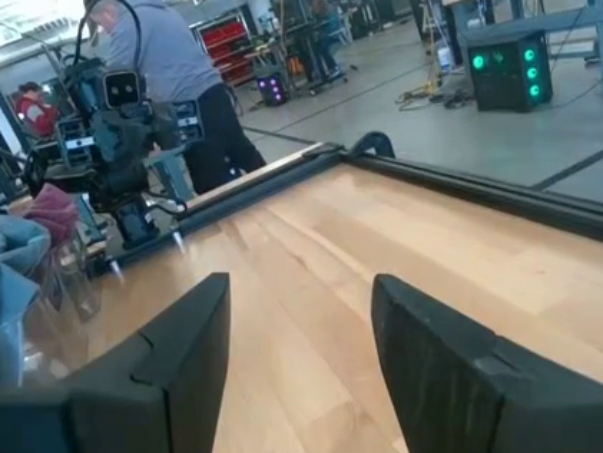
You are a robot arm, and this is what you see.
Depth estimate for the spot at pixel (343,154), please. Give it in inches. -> 31.9 in
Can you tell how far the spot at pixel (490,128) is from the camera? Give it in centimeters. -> 335.9 cm
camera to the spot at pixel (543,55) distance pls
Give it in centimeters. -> 337.7 cm
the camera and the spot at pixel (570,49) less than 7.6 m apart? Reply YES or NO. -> YES
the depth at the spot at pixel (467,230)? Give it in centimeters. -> 48.3 cm
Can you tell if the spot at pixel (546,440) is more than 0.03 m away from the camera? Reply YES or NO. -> YES
